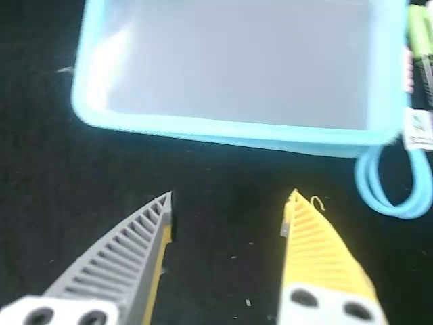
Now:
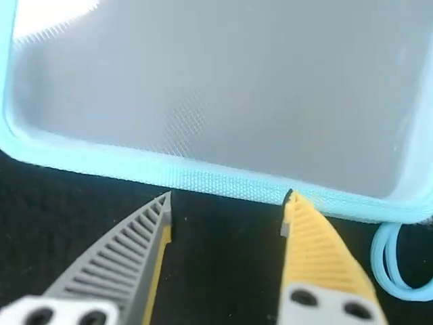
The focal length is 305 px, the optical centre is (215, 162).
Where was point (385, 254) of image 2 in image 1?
[379, 179]
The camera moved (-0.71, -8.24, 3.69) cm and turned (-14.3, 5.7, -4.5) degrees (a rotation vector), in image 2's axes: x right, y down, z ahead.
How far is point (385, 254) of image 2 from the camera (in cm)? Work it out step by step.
Match in image 1: (379, 179)
Lens distortion: small
Corrected for the turn = (379, 179) rotated by (14.3, -5.7, 4.5) degrees = (345, 114)
Shift in y = 114 - 254 = -140 px
Pixels from centre = 114 - 162 = -48 px
Depth = (focal length * move down - pixels from centre * move ahead) / shift = (305 * (-8.24) - (-48) * 3.69) / (-140) = (-2513.2 - (-177.12)) / (-140) = -2336.08 / (-140) = 16.7 cm
